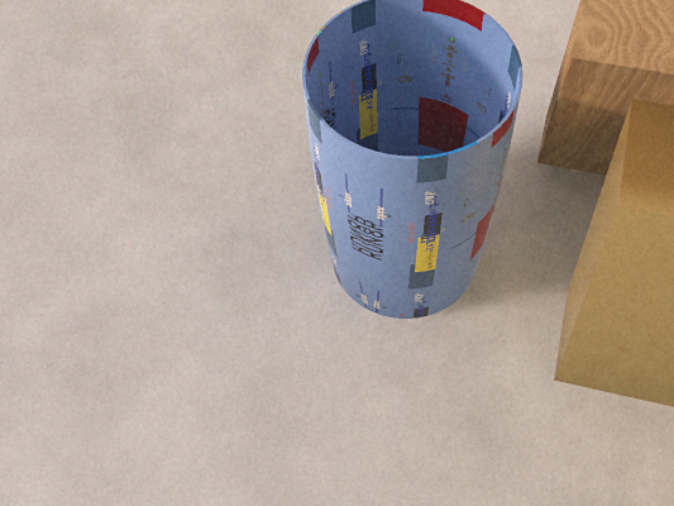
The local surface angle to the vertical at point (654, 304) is 0°.
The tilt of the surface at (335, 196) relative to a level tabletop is 88°.
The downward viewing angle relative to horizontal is 59°.
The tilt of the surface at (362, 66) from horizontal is 89°.
